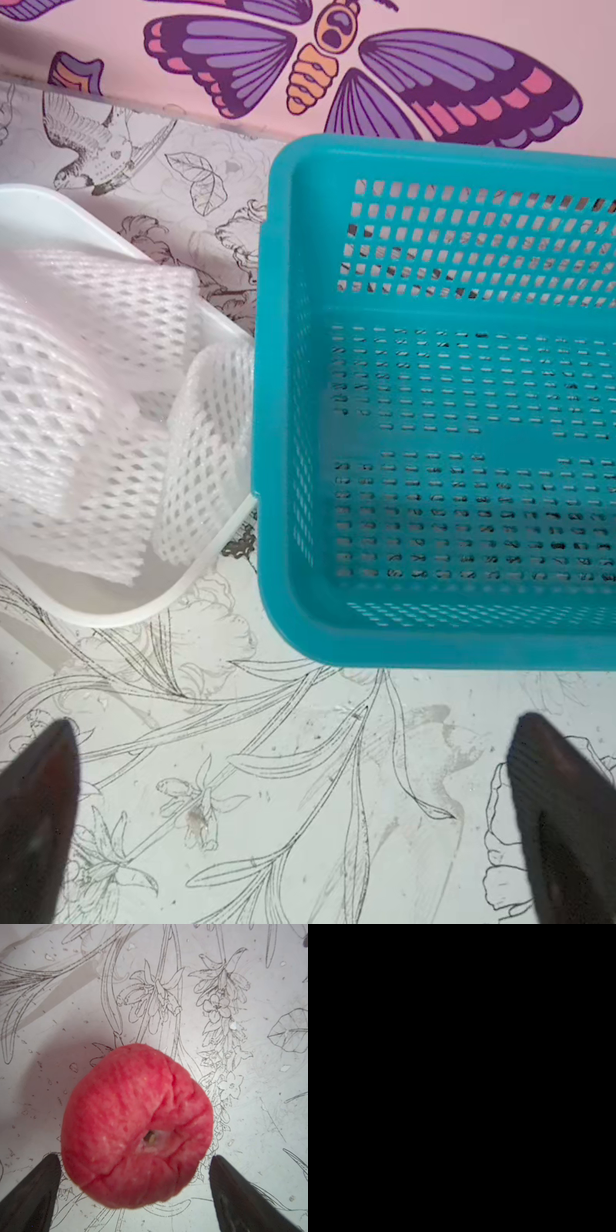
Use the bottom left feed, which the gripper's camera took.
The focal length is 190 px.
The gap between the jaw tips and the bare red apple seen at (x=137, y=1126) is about 32 millimetres.
